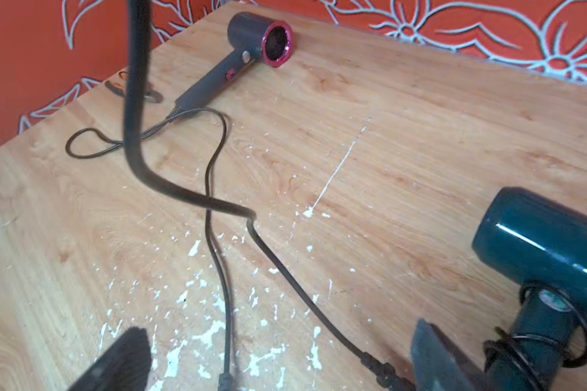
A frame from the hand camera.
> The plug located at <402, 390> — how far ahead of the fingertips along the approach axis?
About 9.4 centimetres.
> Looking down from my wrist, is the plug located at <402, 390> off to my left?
No.
